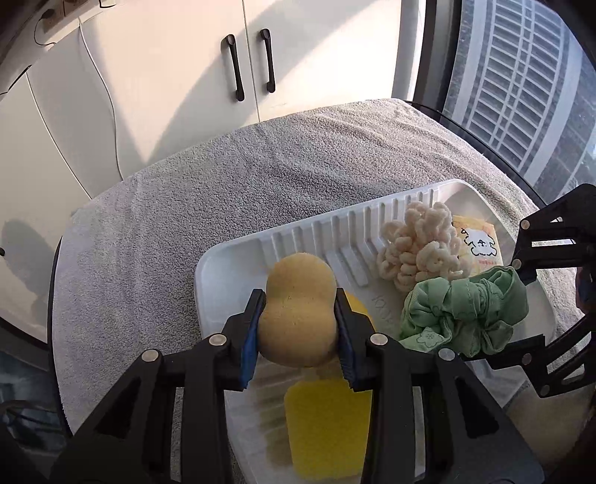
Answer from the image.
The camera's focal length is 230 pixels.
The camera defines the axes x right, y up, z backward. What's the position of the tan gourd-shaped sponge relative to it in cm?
0.0, -3.7, -8.3
